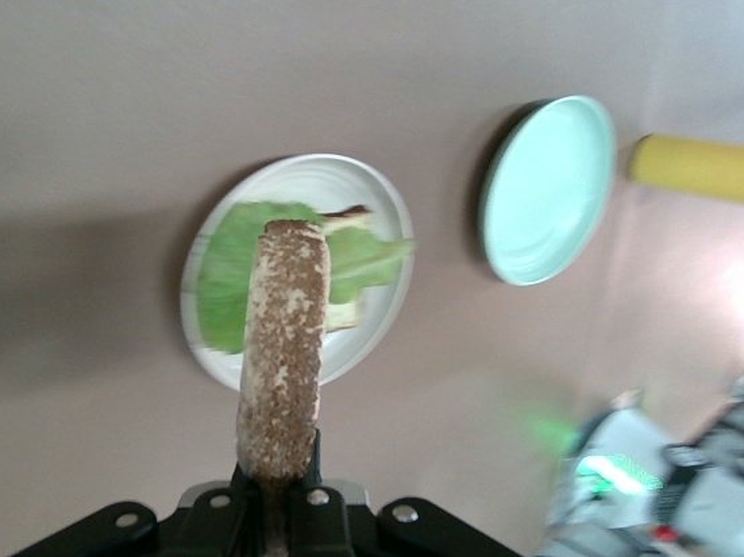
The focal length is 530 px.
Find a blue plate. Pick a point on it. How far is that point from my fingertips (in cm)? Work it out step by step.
Where the fingertips would meet: at (283, 459), depth ≈ 16.4 cm
Blue plate: at (547, 188), depth ≈ 56.2 cm
Ahead = object depth − fingertip depth = 56.2 − 16.4 = 39.8 cm
Right of the fingertips ≈ 26.0 cm
Down from the fingertips ≈ -14.2 cm
Distance = √(ahead² + right² + down²) = √(39.8² + 26.0² + (-14.2)²) = 49.6 cm
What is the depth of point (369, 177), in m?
0.408
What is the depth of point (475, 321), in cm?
58.0
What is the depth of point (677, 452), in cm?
78.1
